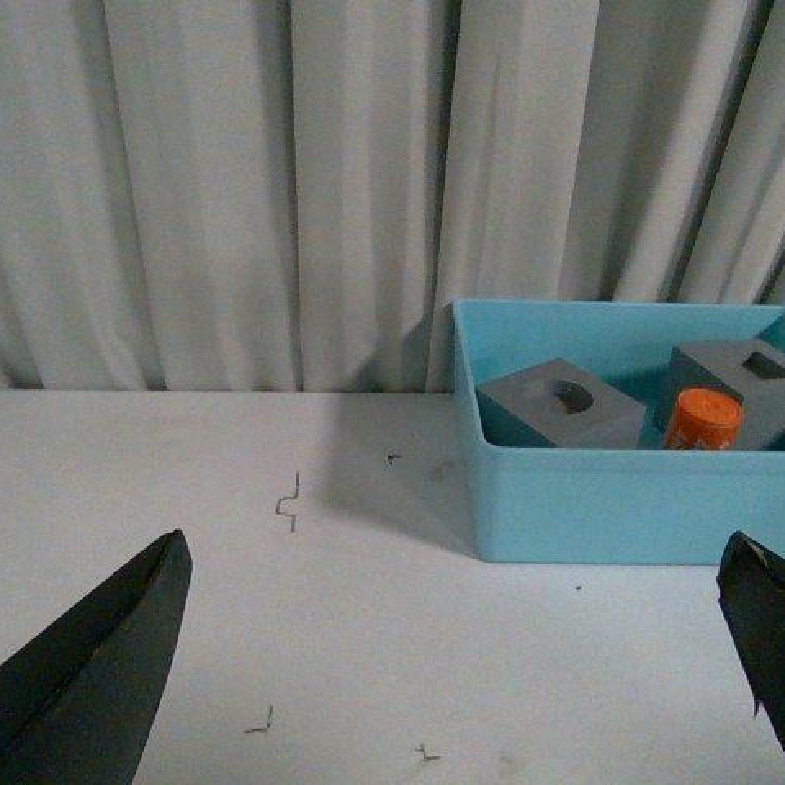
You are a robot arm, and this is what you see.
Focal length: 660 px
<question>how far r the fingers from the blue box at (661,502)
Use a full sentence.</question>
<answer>The Euclidean distance from the gripper fingertips to the blue box is 14.4 in.</answer>
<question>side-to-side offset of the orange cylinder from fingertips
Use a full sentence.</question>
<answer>The off-center distance of the orange cylinder from the gripper centerline is 8.9 in to the right.</answer>
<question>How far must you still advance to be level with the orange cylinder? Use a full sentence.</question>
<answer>The approach-axis offset between the TCP and the orange cylinder is 12.7 in.</answer>
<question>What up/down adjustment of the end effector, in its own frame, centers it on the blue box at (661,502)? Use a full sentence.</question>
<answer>For the arm to point straight at the blue box at (661,502), its up/down shift in the gripper's own frame is 7.8 in down.</answer>
